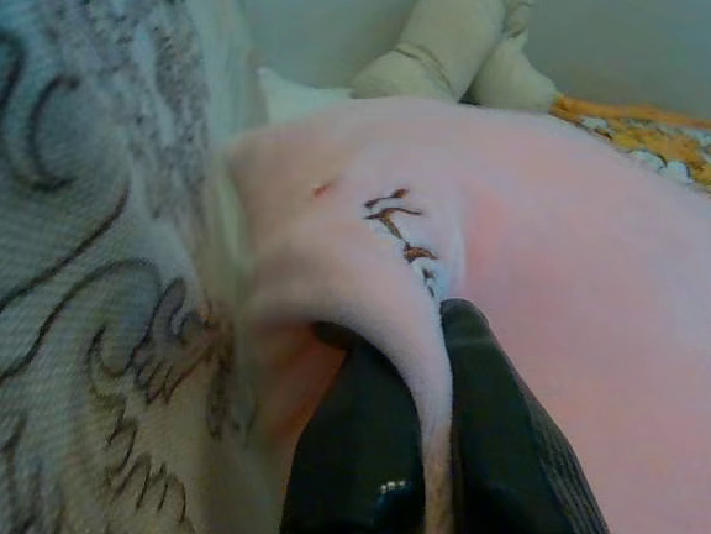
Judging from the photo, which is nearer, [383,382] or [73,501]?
[383,382]

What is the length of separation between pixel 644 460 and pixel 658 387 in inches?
0.77

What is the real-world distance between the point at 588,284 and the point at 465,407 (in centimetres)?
7.5

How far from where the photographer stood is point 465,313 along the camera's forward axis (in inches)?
3.16

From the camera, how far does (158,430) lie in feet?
0.433

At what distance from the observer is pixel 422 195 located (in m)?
0.109

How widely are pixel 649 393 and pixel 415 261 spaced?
0.202 feet

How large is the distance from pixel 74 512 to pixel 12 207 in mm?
60

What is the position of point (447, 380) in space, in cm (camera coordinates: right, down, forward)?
(1.2, 1.5, 6.6)

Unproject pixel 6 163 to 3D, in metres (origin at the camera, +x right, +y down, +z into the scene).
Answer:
(-0.057, -0.017, 0.083)

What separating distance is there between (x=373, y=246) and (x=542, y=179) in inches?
3.25

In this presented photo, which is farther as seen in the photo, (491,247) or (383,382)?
(491,247)

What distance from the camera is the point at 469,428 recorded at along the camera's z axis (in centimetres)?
6.1

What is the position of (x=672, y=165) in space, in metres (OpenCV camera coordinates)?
(0.669, -0.215, 1.027)

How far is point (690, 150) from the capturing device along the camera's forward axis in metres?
1.156

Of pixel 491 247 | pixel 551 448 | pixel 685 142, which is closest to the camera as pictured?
pixel 551 448

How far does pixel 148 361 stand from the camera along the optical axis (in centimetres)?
13.0

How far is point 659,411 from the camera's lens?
0.100 m

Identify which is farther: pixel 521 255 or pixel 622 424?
pixel 521 255

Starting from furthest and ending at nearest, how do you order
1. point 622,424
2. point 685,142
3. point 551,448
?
point 685,142
point 622,424
point 551,448

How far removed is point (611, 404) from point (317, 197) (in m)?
0.076

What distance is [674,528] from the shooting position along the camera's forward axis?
83 millimetres

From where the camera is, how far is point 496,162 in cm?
14.3
